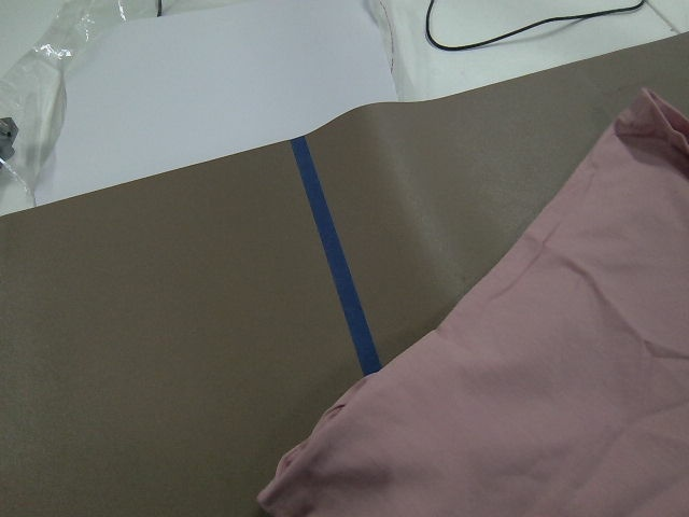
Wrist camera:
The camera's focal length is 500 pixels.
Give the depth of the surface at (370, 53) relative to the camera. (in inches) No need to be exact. 20 inches
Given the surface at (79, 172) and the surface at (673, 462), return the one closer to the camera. the surface at (673, 462)
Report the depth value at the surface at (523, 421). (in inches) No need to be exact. 9 inches
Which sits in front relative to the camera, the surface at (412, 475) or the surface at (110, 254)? the surface at (412, 475)
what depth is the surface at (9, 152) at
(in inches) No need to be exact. 18 inches
